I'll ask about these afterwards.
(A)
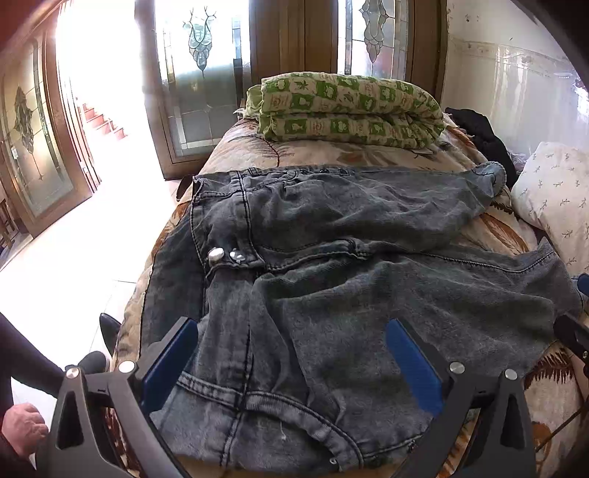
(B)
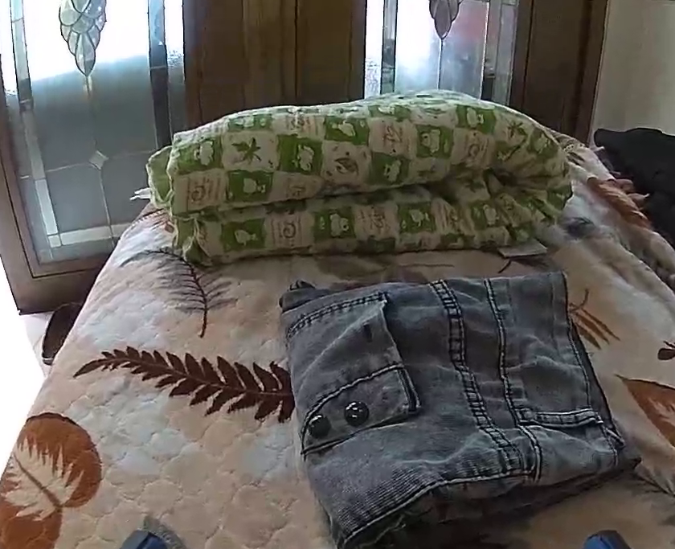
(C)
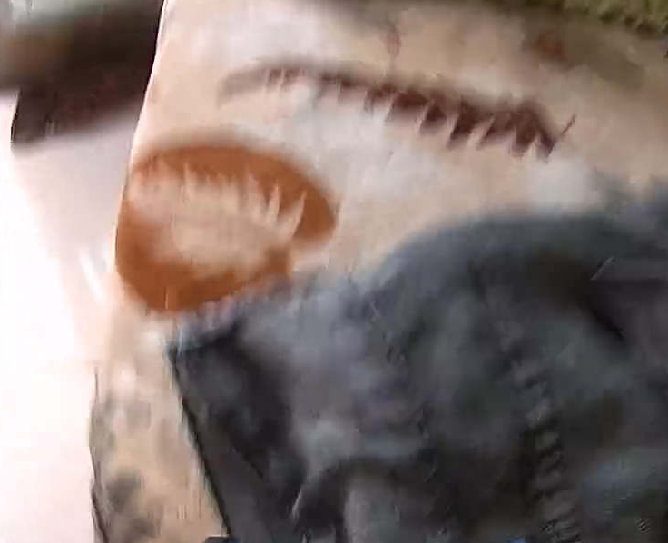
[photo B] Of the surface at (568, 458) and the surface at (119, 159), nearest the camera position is the surface at (568, 458).
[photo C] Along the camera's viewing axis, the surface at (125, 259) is 26 centimeters out.
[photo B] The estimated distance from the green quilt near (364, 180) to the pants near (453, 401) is 28 centimeters.
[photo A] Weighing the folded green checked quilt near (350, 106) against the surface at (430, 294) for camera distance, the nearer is the surface at (430, 294).
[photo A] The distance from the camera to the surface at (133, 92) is 206 centimeters.
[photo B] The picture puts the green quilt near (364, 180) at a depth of 50 centimeters.
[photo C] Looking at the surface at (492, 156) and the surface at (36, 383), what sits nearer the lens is the surface at (492, 156).
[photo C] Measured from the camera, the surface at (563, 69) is 40 centimeters away.
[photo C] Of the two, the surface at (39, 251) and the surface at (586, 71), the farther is the surface at (39, 251).
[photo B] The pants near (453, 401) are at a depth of 29 centimeters.
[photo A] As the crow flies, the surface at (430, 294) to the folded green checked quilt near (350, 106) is 39 centimeters.
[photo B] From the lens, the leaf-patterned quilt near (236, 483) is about 28 centimeters away.
